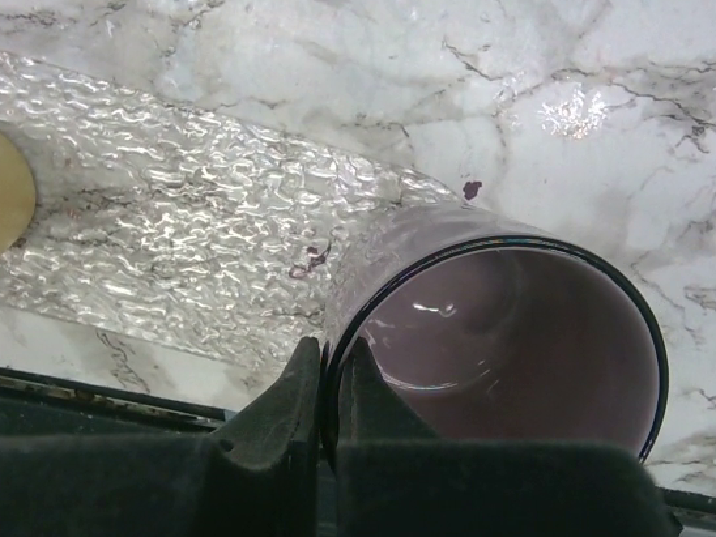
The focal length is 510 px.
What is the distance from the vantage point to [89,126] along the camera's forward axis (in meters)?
0.229

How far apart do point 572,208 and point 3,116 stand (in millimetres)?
262

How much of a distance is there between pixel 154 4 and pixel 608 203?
8.62 inches

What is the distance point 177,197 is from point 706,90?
243 mm

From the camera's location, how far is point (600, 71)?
22.4cm

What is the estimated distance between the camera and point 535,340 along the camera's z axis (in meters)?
0.191

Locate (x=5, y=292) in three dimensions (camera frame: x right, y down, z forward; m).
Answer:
(-0.174, 0.012, 0.251)

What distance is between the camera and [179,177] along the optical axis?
0.235m

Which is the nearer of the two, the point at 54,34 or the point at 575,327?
the point at 575,327

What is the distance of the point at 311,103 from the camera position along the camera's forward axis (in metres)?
0.227

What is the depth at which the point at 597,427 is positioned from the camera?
0.148 m

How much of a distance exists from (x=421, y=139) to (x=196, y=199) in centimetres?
10.6

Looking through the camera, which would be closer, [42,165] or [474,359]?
[474,359]

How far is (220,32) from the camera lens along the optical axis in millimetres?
219

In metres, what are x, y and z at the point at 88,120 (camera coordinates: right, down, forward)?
(-0.120, -0.066, 0.228)

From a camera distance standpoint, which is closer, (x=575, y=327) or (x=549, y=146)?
(x=575, y=327)

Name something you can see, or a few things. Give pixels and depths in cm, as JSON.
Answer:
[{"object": "purple-grey mug", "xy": [514, 346], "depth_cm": 20.2}]

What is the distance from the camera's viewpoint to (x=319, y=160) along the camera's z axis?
0.234m
